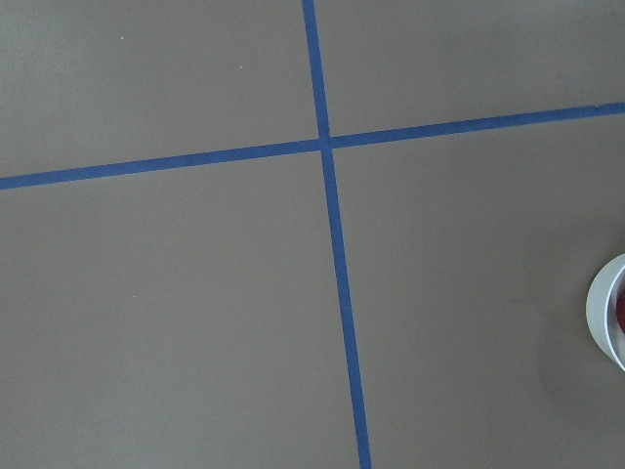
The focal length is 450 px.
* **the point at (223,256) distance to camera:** 384mm.
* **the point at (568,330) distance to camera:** 384mm.
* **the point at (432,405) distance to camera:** 383mm.
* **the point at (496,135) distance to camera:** 386mm.
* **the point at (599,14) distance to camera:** 386mm.
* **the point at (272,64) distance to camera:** 386mm.
